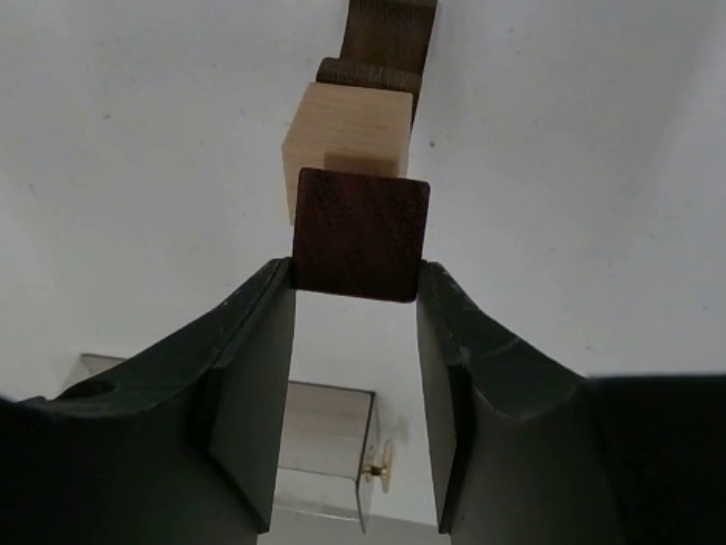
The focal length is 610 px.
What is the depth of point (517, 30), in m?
0.21
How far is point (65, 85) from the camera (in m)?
0.26
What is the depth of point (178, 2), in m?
0.23
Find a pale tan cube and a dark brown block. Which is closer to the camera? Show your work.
Pale tan cube: at (342, 140), depth ≈ 15.4 cm
Dark brown block: at (384, 34), depth ≈ 20.4 cm
Depths: 15.4 < 20.4
Answer: pale tan cube
